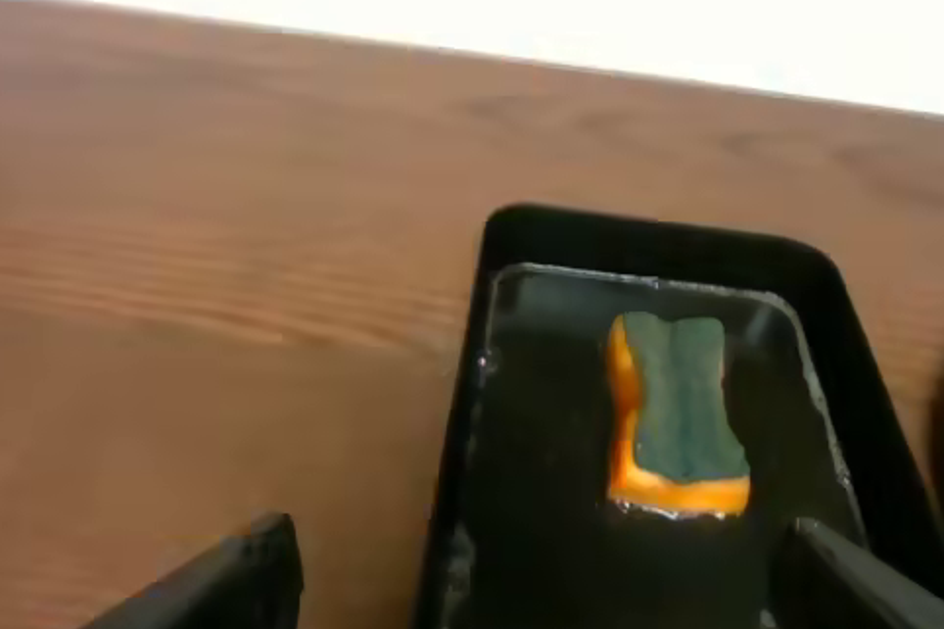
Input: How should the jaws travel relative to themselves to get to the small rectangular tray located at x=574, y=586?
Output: right: 0.014 m; down: 0.122 m; forward: 0.101 m
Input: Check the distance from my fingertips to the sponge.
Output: approximately 0.174 m
